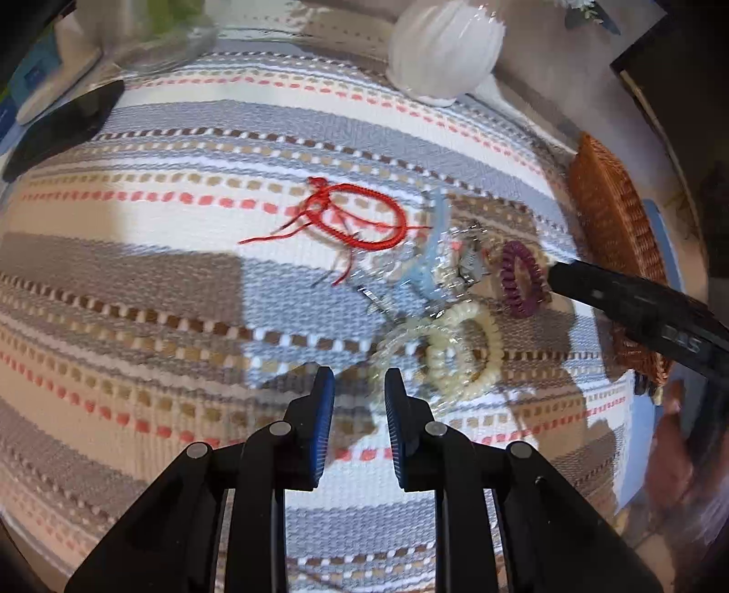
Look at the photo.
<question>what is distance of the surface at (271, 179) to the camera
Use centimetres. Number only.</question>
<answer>14.5</answer>
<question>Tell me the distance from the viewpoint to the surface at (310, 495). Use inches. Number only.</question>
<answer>4.4</answer>
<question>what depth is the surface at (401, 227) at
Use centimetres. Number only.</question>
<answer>15.5</answer>
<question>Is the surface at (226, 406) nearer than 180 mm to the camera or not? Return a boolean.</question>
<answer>True</answer>
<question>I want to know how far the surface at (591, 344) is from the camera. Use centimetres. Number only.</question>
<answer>20.0</answer>
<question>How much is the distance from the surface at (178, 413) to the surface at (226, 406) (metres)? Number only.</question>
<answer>0.026</answer>
